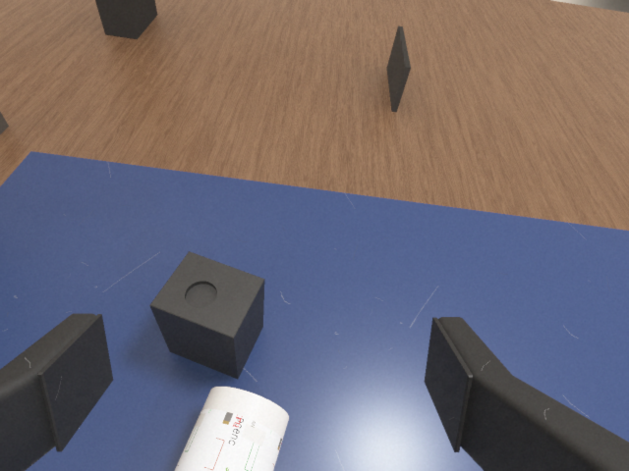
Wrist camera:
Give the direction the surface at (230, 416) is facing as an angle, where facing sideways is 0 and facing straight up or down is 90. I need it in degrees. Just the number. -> 79
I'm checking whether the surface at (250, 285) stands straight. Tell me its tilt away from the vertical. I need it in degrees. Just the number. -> 90
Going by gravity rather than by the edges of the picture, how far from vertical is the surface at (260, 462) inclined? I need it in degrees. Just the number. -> 43
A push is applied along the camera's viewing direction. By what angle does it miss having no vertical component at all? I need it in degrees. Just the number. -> 50
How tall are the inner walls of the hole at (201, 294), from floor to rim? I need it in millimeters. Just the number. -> 4
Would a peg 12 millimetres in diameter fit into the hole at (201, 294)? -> yes
